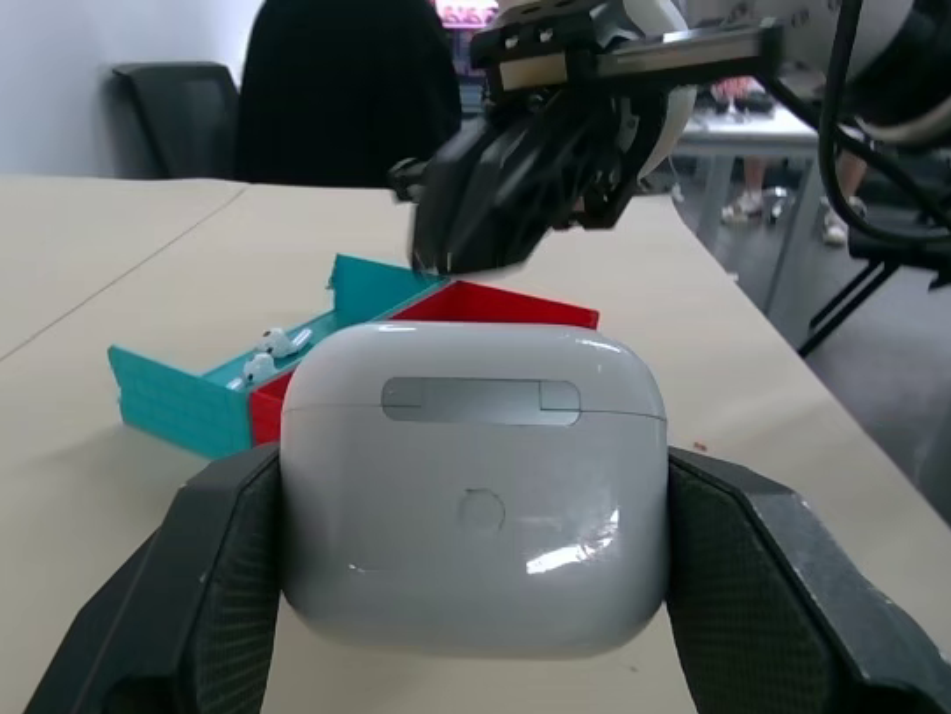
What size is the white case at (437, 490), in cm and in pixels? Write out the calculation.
Real size ≈ 5.0 cm
Opposite edges: (285, 490), (665, 490)
Size in pixels = 665 - 285 = 380 px
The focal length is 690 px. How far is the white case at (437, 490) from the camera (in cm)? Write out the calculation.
Depth = focal length · real size / size in pixels = 690 · 5.0 / 380 = 9.1 cm
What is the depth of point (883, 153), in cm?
28.4
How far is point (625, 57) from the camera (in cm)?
18.1
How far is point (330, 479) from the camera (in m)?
0.09
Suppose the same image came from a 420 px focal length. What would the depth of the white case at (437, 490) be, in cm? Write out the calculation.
Depth = focal length · real size / size in pixels = 420 · 5.0 / 380 = 5.5 cm
